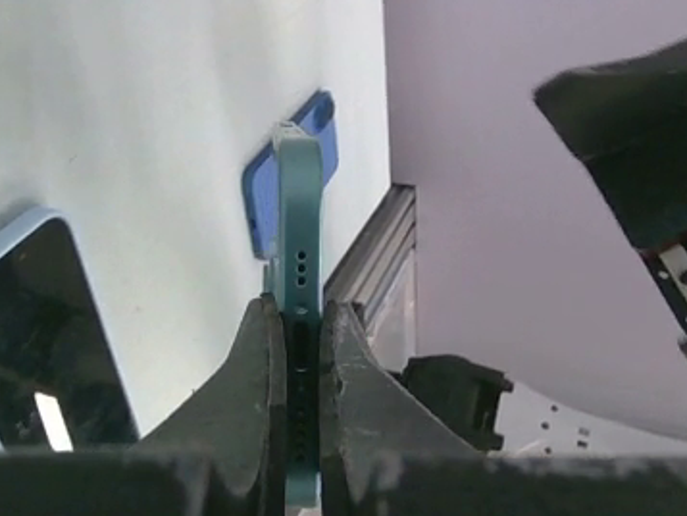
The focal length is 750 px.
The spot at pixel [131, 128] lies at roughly 14 inches from the camera.
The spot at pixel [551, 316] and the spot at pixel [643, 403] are 6 inches apart.
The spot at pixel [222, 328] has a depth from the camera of 19 inches.
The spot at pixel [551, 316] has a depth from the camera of 36 inches.
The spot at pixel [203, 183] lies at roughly 17 inches from the camera.
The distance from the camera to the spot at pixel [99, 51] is 13 inches.
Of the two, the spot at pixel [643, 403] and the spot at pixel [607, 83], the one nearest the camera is the spot at pixel [607, 83].
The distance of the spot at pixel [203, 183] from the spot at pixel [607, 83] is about 10 inches.
